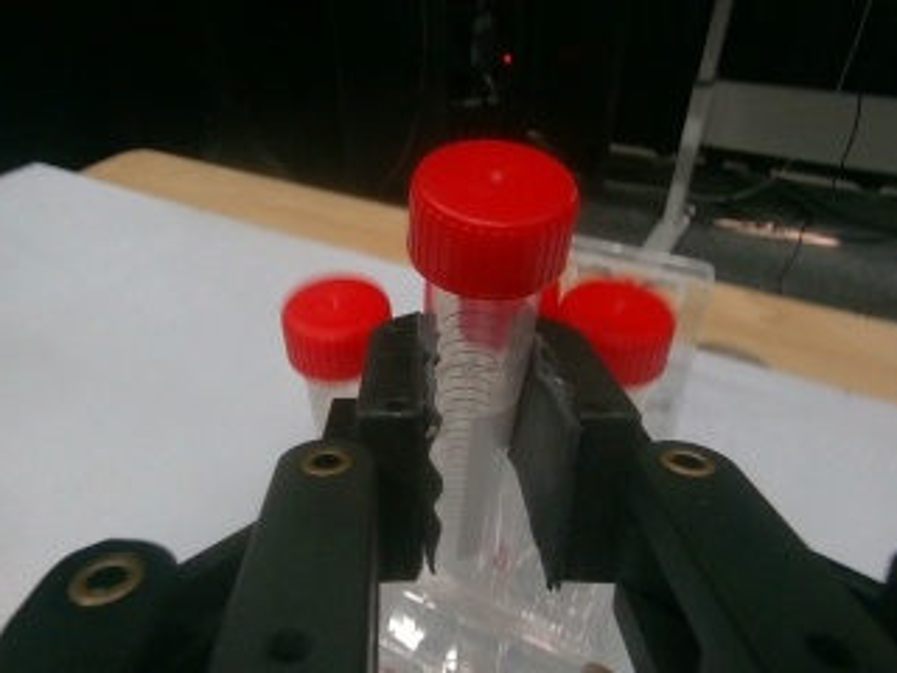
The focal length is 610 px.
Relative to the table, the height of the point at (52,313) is 0.0 cm.
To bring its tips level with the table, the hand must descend 11.7 cm.
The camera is 19.2 cm above the table.
